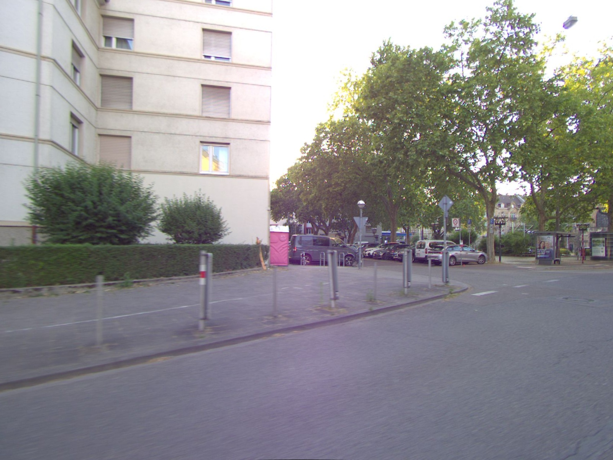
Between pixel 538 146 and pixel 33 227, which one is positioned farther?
pixel 538 146

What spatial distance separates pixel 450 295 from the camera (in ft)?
32.5

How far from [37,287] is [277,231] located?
45.8ft

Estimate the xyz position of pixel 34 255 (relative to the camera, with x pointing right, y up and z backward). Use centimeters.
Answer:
(-647, -58, -890)

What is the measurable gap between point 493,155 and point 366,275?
70.3 feet

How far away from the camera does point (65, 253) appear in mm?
9274

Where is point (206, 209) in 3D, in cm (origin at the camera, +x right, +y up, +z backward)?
(-406, 78, -1534)

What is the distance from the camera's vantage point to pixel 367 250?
39.7m

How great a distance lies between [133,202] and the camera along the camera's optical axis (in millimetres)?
12341

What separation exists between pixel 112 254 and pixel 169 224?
4.19 meters

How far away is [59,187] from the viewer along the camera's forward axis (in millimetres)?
11032

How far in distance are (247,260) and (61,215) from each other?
7074 mm

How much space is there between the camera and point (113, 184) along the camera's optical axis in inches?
462

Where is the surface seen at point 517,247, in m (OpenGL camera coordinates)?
(25.58, -2.03, -46.04)

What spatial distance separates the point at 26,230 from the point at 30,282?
6.24 m

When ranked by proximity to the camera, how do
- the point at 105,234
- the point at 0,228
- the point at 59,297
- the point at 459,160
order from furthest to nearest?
the point at 459,160
the point at 0,228
the point at 105,234
the point at 59,297

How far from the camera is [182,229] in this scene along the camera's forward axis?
14.7 m

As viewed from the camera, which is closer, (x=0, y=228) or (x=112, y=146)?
(x=0, y=228)

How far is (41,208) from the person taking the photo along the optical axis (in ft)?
36.8

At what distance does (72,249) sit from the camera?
938 centimetres

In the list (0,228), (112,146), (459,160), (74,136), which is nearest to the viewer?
(0,228)

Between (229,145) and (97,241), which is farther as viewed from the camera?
(229,145)

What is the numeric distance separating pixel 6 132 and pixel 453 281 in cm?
1637
